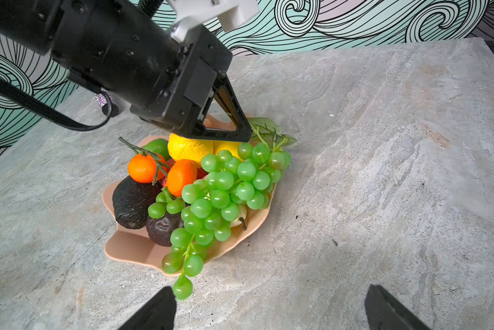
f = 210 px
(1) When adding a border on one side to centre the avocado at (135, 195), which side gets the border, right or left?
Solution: Left.
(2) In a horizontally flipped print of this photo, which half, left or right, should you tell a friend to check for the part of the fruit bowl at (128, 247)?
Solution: Right.
